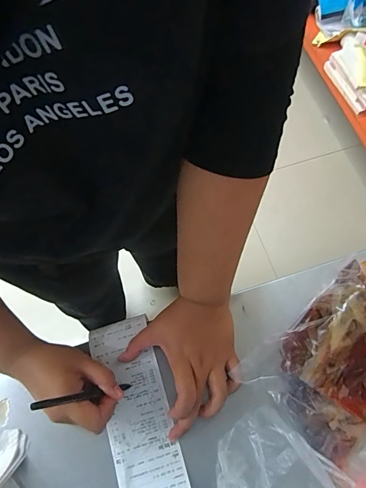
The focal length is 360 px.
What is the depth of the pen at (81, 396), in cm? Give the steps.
Opposite edges: (33, 402), (127, 389)
True span across the line of sight: about 10.3 cm
Apparent span = sqrt((127 - 33)^2 + (402 - 389)^2) = 95 px
Distance = focal length * true span / apparent span = 360 * 10.3 / 95 = 39.0 cm
